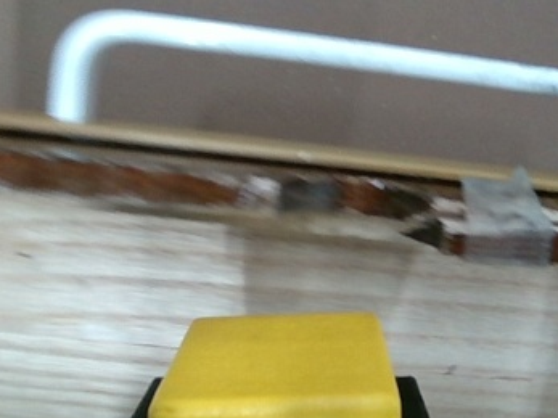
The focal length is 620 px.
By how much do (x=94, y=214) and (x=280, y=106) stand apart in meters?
0.135

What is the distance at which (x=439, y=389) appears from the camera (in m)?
0.218

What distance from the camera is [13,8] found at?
0.300m

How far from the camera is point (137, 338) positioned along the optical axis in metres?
0.215

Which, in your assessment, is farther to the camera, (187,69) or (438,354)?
(187,69)

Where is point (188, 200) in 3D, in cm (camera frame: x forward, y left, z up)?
(13.6, 1.9, 0.2)

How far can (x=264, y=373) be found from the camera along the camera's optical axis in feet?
0.458

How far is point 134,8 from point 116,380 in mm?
175

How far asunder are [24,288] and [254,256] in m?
0.076

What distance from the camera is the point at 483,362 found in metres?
0.216

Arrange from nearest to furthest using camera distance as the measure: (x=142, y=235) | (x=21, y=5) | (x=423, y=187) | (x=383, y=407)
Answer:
(x=383, y=407) → (x=423, y=187) → (x=142, y=235) → (x=21, y=5)

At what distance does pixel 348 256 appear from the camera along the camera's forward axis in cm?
20.7

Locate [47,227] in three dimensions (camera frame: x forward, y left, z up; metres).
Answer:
(0.206, 0.074, -0.006)

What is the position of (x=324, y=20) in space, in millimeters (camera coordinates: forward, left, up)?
(302, -22, 93)

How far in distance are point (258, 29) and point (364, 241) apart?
0.136m

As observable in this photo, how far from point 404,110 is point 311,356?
0.640 feet

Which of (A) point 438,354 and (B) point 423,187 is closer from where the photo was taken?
(B) point 423,187

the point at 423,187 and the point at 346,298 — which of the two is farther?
the point at 346,298

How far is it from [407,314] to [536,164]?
0.508 feet

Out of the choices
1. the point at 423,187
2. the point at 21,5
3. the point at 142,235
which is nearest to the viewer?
the point at 423,187

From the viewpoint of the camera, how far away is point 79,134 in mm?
160

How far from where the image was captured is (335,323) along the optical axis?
0.536 feet

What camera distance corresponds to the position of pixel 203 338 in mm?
158
